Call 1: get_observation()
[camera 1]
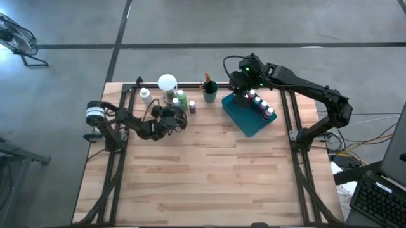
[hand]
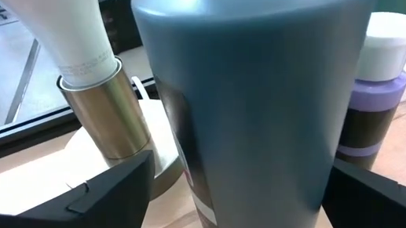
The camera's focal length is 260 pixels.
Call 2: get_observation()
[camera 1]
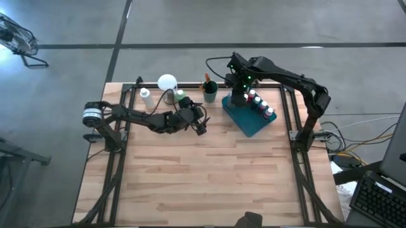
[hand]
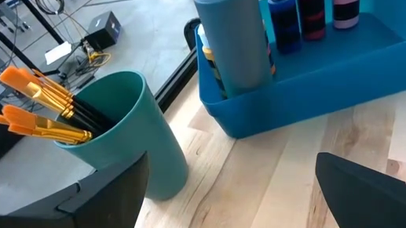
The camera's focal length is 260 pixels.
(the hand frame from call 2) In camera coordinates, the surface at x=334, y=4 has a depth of 33.6cm.
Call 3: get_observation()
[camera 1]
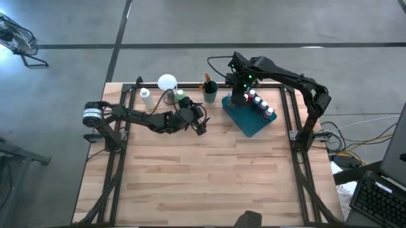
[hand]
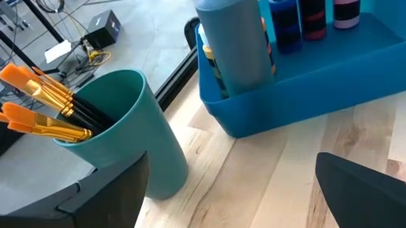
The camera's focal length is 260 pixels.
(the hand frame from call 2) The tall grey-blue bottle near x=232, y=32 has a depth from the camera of 20.2cm.
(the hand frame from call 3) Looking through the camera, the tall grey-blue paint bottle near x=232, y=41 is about 20.8cm away.
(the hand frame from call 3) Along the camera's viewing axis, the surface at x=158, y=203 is 26.7cm out.
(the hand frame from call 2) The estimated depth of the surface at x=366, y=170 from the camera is 8.3cm.
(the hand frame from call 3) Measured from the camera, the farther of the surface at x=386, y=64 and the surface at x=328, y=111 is the surface at x=328, y=111.
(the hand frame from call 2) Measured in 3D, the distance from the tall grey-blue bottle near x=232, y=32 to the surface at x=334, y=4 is 21.9cm.
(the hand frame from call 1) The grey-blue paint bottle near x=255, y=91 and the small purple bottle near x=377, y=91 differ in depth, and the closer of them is the grey-blue paint bottle.
